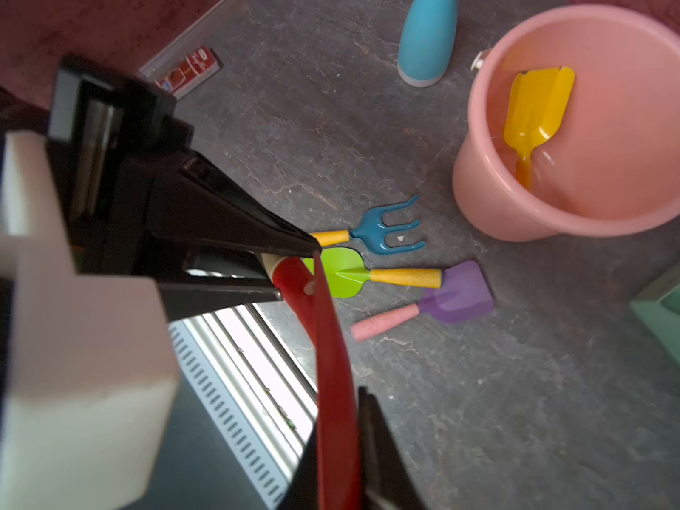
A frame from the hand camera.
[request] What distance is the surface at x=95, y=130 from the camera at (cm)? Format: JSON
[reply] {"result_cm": 9}
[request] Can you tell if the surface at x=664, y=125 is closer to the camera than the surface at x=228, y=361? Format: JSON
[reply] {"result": true}
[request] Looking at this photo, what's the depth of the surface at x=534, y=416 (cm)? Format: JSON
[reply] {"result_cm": 39}
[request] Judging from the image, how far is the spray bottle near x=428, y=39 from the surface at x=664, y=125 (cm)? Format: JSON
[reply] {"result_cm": 28}
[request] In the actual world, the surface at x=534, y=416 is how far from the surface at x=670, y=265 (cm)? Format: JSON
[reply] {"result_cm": 28}
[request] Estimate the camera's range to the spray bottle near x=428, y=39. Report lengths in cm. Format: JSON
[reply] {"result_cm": 39}
